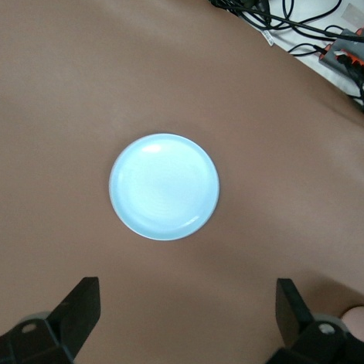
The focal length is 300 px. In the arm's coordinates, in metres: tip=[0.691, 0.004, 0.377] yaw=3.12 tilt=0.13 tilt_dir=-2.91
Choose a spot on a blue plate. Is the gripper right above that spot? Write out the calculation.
Blue plate: at (164, 186)
Where the gripper would land: (174, 205)
Gap right in the picture: about -0.018 m
Gap up in the picture: about 0.035 m
Picture right, in the arm's axes = (cos(yaw), sin(yaw)) = (cos(3.12), sin(3.12)) = (-1.000, 0.022)
Picture up, in the arm's axes = (-sin(yaw), cos(yaw)) = (-0.022, -1.000)
Move = gap right * picture right + gap up * picture up = -0.018 * (-1.000, 0.022) + 0.035 * (-0.022, -1.000) = (0.017, -0.035) m
New position = tip + move = (0.691, 0.004) + (0.017, -0.035) = (0.708, -0.031) m
Length of the move = sqrt(0.017^2 + (-0.035)^2) = 0.039 m
Lined up (within 0.02 m)? 0.039 >= 0.02, so no
